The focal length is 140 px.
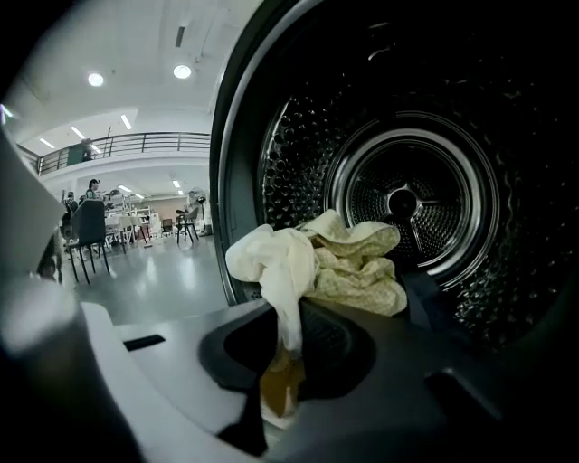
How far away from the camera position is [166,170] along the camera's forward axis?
3.547 m

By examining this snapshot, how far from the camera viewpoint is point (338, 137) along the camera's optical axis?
40.2 centimetres

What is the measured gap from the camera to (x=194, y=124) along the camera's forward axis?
360.8 centimetres

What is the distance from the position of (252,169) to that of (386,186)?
16.97 inches

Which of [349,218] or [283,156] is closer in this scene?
[283,156]

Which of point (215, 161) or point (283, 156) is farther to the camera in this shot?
point (283, 156)

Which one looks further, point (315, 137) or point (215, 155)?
point (315, 137)

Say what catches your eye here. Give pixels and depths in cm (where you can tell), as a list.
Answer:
- crumpled pale yellow patterned cloth (362, 270)
- perforated steel drum (408, 195): 34.3 cm
- cream cotton cloth (277, 263)

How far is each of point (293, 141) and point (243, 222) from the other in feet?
0.890

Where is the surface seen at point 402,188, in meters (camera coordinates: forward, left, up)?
(0.355, -0.366, 0.130)

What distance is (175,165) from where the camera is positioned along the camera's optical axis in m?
3.540

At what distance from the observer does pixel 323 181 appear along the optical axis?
0.512 metres

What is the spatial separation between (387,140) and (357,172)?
0.157m

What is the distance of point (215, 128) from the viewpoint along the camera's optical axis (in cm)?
17.7

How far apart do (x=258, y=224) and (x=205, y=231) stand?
4148 mm

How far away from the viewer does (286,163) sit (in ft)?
1.260

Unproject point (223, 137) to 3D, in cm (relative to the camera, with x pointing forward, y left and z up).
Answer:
(17.0, 9.8, 13.8)

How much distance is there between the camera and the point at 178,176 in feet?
13.333
